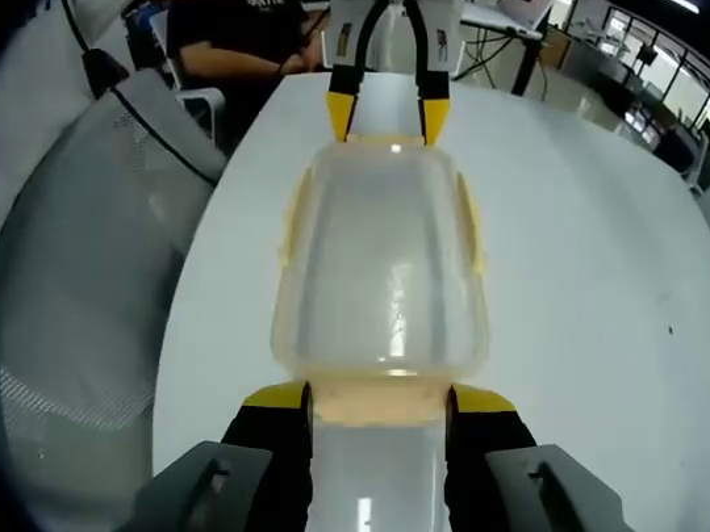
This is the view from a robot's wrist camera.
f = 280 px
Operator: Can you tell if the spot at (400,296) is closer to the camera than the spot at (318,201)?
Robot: Yes
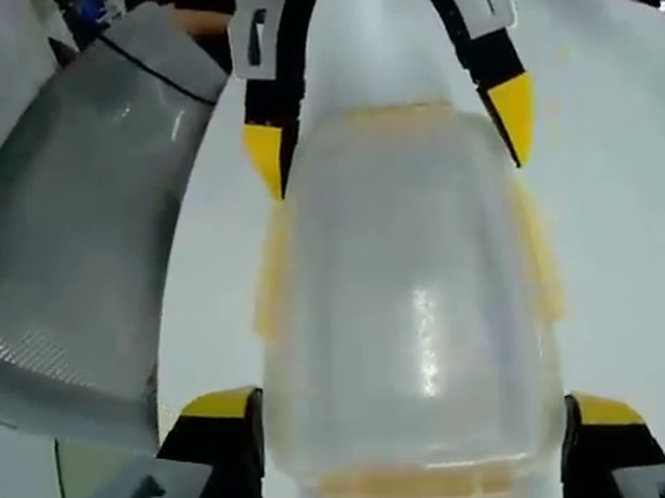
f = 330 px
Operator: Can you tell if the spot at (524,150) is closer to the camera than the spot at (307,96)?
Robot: Yes
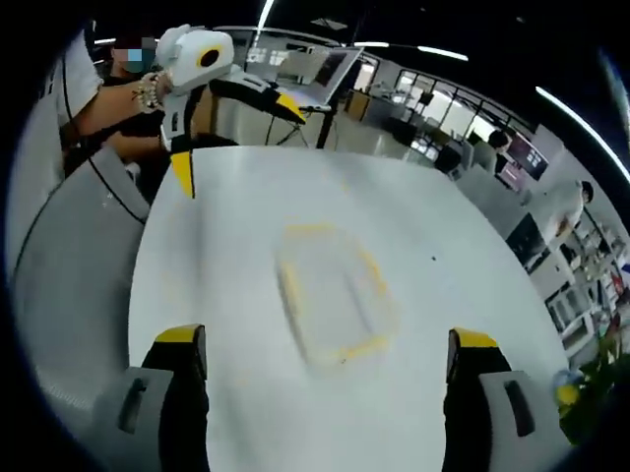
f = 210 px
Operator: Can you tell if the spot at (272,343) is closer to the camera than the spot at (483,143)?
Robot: Yes
